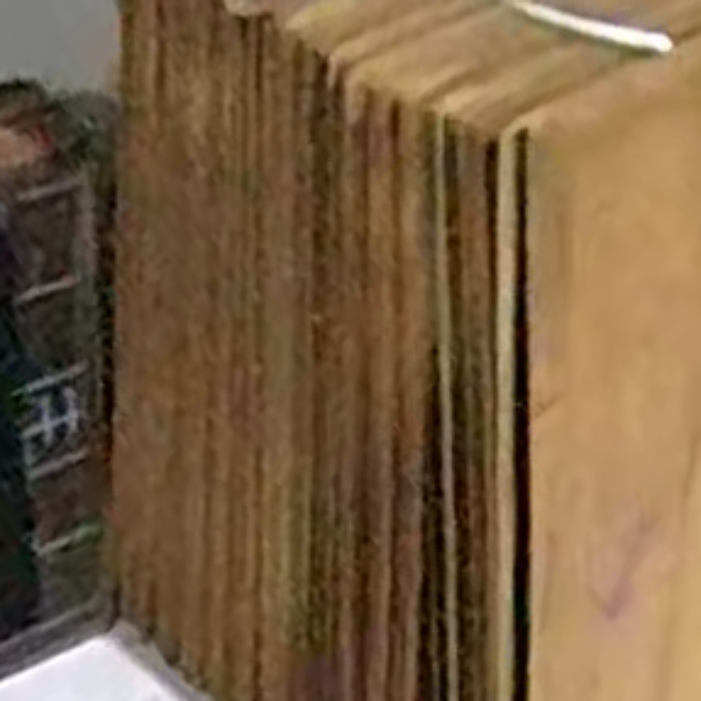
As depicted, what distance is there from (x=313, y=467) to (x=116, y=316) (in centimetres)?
23.7

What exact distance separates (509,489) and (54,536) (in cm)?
55.4

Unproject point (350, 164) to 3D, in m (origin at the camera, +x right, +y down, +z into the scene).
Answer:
(0.000, -0.143, 1.389)

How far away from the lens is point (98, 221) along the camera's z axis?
1.637 meters

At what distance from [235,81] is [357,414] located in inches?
12.56

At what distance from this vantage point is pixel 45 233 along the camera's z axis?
1.657 meters

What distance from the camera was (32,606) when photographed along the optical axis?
1840 millimetres

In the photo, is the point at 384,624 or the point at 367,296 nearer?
the point at 367,296

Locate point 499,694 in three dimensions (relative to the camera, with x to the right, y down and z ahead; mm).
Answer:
(136, 314, 1612)

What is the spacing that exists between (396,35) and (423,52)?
1.01 inches

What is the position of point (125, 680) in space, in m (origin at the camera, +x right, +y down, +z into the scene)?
(-0.237, 0.348, 1.852)

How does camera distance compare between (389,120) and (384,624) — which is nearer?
(389,120)

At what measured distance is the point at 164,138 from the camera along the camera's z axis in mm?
1499

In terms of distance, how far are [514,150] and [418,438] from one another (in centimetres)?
33.1

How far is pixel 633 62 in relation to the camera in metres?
1.418

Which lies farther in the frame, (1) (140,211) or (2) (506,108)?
(1) (140,211)

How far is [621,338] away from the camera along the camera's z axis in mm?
1480

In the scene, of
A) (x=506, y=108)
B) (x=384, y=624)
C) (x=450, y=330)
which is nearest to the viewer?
(x=506, y=108)

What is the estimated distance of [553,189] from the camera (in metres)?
1.345

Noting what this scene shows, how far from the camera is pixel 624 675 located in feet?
5.464

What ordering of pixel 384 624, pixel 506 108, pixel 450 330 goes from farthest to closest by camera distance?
pixel 384 624 → pixel 450 330 → pixel 506 108

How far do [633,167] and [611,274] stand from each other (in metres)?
0.086

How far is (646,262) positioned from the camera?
1483 millimetres
